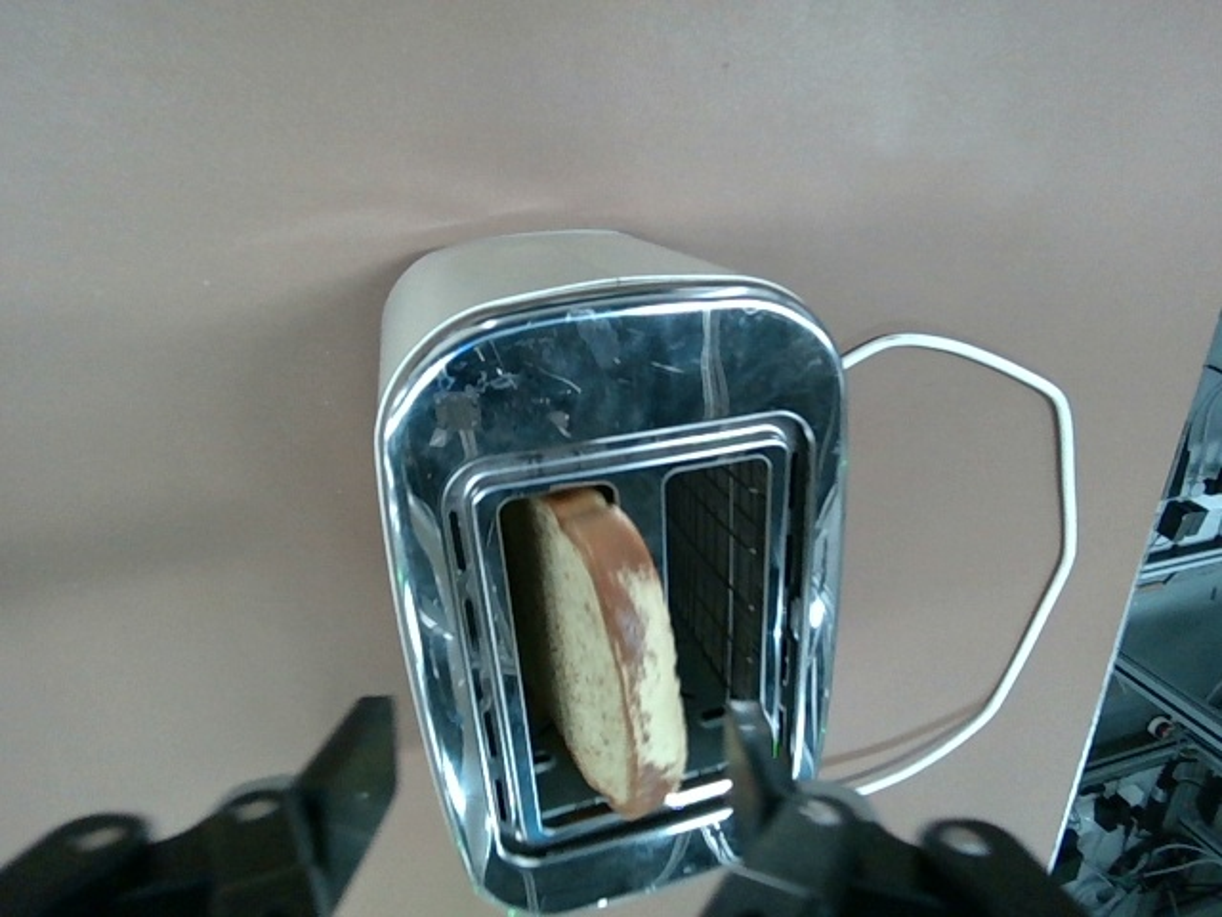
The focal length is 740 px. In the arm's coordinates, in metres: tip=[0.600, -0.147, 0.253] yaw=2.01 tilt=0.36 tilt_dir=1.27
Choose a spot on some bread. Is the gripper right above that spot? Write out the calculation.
Bread: pixel (608, 652)
Spot straight below the gripper: (514, 573)
Gap right in the picture ≈ 0.022 m
Gap up in the picture ≈ -0.015 m
Picture right, in the arm's axes = (cos(yaw), sin(yaw)) = (cos(2.01), sin(2.01)) = (-0.425, 0.905)
Picture up, in the arm's axes = (-sin(yaw), cos(yaw)) = (-0.905, -0.425)
Move = gap right · picture right + gap up · picture up = 0.022 · (-0.425, 0.905) + (-0.015) · (-0.905, -0.425) = (0.004, 0.026) m
New position = tip + move = (0.600, -0.147) + (0.004, 0.026) = (0.604, -0.121) m
Length of the move = √(0.004² + 0.026²) = 0.026 m
Lined up (within 0.02 m)? 0.026 ≥ 0.02, so no
